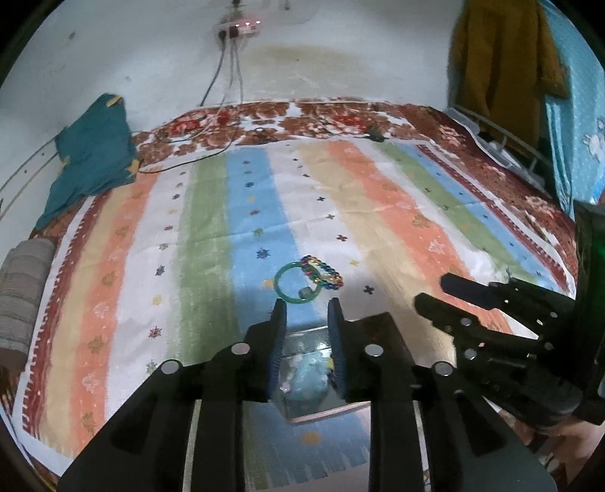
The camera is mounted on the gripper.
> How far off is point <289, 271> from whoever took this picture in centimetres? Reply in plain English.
36.4 cm, roughly.
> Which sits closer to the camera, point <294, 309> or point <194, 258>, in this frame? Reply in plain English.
Point <294, 309> is nearer the lens.
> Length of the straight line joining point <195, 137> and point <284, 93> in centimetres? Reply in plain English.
About 43.8 cm, straight-line.
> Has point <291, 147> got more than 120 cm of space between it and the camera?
no
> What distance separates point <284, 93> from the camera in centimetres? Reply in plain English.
85.4 cm from the camera.
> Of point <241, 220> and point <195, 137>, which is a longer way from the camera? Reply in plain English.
Point <195, 137>.
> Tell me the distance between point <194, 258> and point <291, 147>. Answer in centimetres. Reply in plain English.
Approximately 48.9 cm.
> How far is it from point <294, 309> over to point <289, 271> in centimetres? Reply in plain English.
Looks like 6.9 cm.
